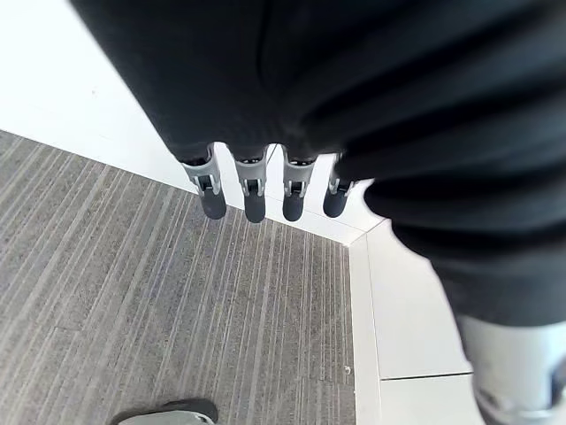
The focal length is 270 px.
Query: Camera-wise, the spot at pixel column 383, row 154 or the spot at pixel column 139, row 168, which is closer? Answer in a sentence.
Result: Of the spot at pixel column 383, row 154 and the spot at pixel column 139, row 168, the one in front from the camera's view is the spot at pixel column 383, row 154.
Query: Camera-wise, the spot at pixel column 463, row 395 or the spot at pixel column 342, row 23, which is closer? Answer in a sentence.
Result: Of the spot at pixel column 463, row 395 and the spot at pixel column 342, row 23, the one in front from the camera's view is the spot at pixel column 342, row 23.
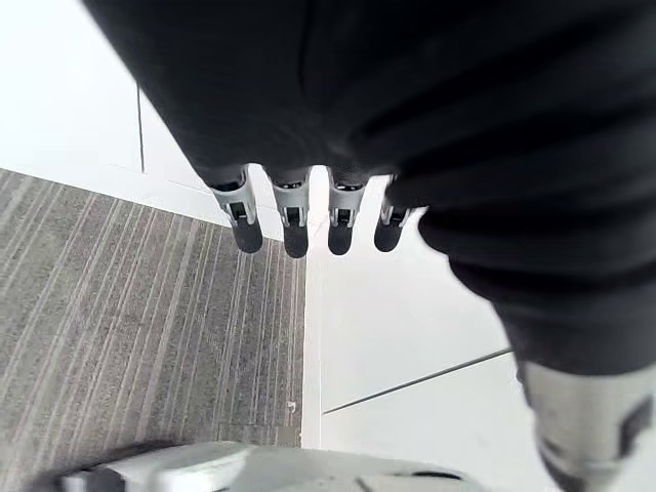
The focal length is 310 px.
Query: Camera-wise, the spot at pixel column 129, row 456 or the spot at pixel column 624, row 319, which is closer? Answer in a sentence.
Result: Of the spot at pixel column 129, row 456 and the spot at pixel column 624, row 319, the one in front from the camera's view is the spot at pixel column 624, row 319.
Query: Camera-wise, the spot at pixel column 399, row 156 or the spot at pixel column 322, row 372, which is closer? Answer in a sentence.
Result: Of the spot at pixel column 399, row 156 and the spot at pixel column 322, row 372, the one in front from the camera's view is the spot at pixel column 399, row 156.
